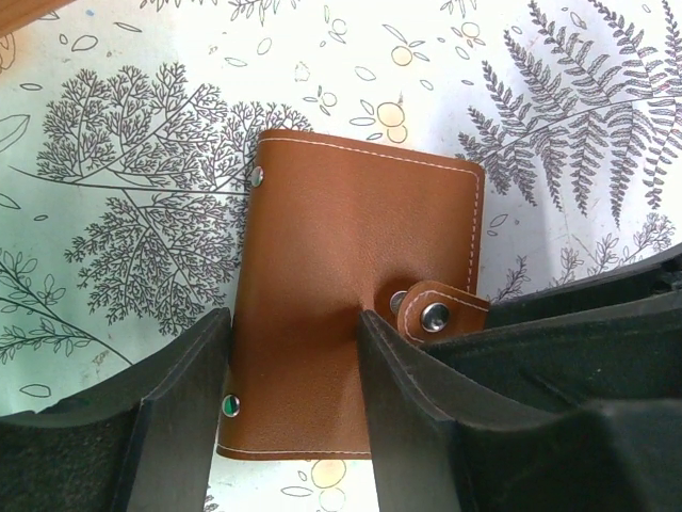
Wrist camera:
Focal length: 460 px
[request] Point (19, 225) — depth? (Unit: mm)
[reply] 133 mm
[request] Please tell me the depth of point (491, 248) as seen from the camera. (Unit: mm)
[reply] 187 mm
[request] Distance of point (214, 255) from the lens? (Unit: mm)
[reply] 152 mm
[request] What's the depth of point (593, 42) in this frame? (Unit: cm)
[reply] 21.0 cm
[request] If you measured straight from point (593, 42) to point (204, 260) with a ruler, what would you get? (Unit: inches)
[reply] 7.6 in
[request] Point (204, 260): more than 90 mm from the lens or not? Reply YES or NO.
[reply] YES
